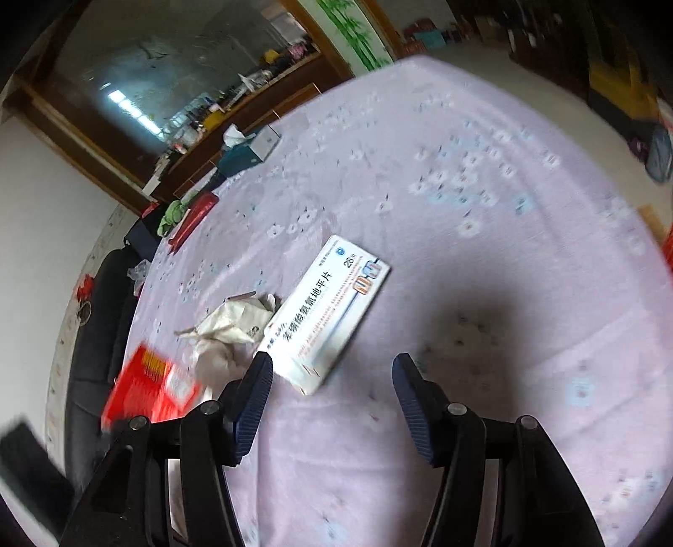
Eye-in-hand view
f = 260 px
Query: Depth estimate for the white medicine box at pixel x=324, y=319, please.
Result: About 17.8 centimeters.
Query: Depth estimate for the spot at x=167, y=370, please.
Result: About 15.8 centimeters.
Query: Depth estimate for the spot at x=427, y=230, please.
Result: About 19.7 centimeters.
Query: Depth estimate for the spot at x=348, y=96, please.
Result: About 44.4 centimeters.
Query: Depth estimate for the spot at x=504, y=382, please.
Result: About 11.8 centimeters.
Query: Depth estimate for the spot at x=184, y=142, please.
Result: About 97.0 centimeters.
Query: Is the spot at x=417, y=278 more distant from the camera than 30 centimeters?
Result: No.
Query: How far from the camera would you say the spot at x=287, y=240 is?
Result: About 29.0 centimeters.
